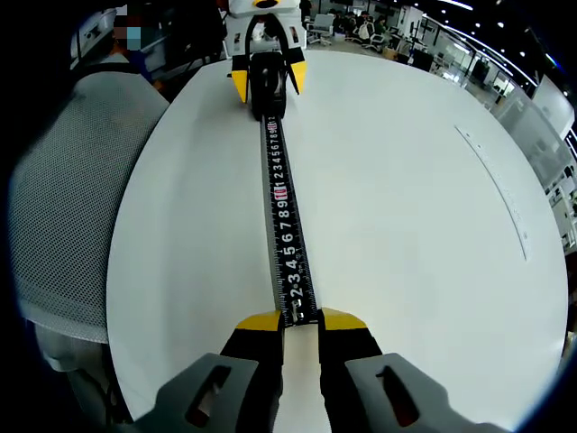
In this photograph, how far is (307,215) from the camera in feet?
0.534

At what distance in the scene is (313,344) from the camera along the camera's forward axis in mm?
117

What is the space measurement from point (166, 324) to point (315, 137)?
0.245m

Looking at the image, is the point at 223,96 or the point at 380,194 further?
the point at 223,96

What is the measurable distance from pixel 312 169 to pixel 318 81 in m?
0.238

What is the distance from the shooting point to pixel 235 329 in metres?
0.077

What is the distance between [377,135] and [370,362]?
9.59 inches

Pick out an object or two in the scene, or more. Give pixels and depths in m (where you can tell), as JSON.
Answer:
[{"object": "blade", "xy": [281, 226], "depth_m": 0.146}, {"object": "black tape measure case", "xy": [268, 83], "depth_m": 0.178}, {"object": "grey mesh chair", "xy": [63, 189]}]

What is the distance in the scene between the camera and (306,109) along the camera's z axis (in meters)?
0.238

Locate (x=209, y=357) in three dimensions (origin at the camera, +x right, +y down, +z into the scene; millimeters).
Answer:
(-32, 50, 53)

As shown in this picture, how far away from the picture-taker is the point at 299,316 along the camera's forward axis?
115mm

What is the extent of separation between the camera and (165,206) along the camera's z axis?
0.168 m

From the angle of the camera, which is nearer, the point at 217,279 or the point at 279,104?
the point at 217,279

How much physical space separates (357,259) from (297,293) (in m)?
0.056

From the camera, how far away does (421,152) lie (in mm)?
207

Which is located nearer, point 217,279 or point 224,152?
point 217,279

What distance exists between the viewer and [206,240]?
0.499 feet

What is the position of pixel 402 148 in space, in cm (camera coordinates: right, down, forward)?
(13.9, -9.5, 20.7)
